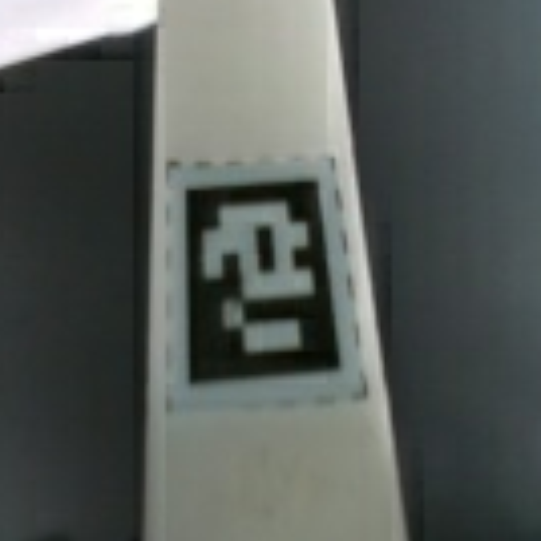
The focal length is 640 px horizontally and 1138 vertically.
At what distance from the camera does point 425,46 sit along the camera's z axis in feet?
0.937

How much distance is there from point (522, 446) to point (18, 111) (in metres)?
0.315

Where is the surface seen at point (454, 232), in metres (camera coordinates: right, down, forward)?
(0.093, -0.011, 0.330)

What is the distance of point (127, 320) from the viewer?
0.321 metres

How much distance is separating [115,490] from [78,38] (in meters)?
0.186

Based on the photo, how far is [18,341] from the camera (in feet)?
1.041

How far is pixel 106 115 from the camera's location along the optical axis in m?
0.274

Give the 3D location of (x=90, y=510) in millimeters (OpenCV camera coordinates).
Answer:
(-108, 81, 378)

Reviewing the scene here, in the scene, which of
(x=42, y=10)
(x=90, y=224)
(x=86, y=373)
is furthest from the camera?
(x=86, y=373)

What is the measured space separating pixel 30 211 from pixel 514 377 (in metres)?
0.272

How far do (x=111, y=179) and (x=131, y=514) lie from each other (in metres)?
0.146

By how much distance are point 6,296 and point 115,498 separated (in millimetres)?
106

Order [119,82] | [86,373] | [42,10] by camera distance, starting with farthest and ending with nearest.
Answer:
[86,373]
[119,82]
[42,10]

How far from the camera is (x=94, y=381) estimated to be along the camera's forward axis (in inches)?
13.22

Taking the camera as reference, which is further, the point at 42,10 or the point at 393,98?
the point at 393,98

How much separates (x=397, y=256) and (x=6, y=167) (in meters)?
0.192

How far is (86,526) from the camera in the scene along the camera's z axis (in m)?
0.385

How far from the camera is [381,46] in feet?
0.930

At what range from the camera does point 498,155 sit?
0.313m

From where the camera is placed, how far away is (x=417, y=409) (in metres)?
0.382

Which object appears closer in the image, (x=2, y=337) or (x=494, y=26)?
(x=494, y=26)

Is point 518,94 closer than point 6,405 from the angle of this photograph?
Yes

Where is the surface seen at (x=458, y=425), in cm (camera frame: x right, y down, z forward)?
(11.3, 5.3, 39.2)
